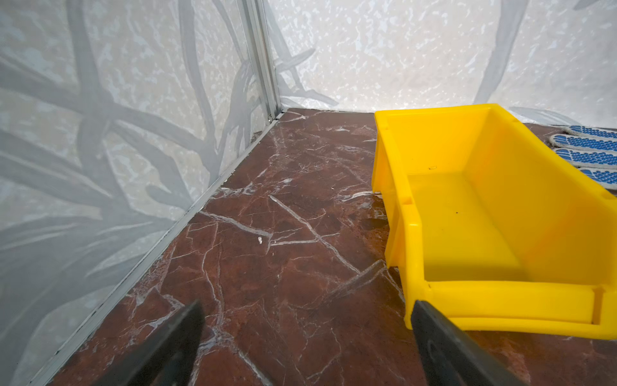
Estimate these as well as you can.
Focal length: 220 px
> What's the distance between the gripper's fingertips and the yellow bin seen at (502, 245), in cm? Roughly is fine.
around 21 cm
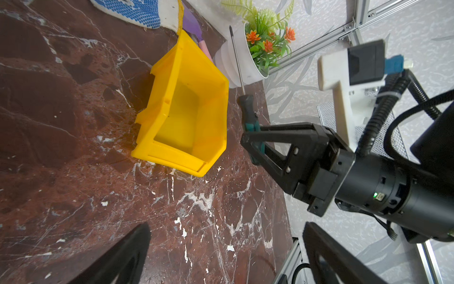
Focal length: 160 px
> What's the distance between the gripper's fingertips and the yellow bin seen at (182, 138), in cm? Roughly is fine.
around 22 cm
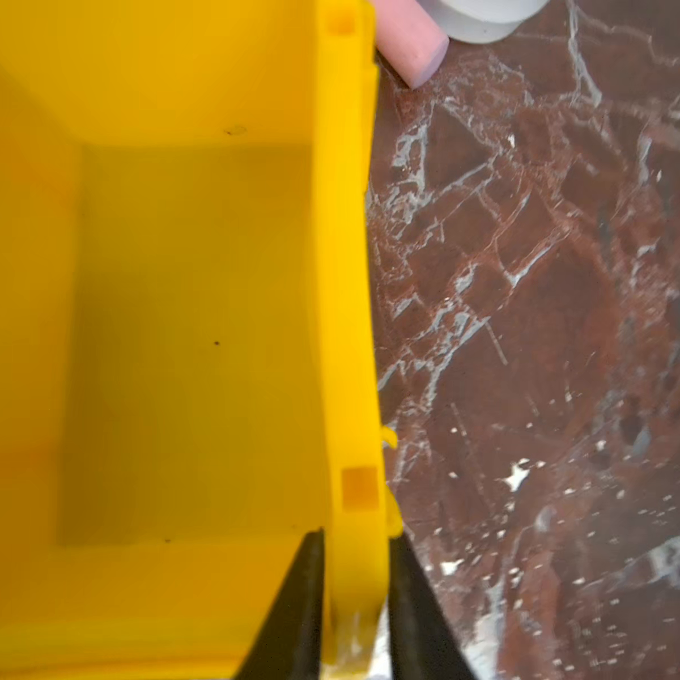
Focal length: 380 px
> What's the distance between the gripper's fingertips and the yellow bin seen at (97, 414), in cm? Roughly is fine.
around 12 cm
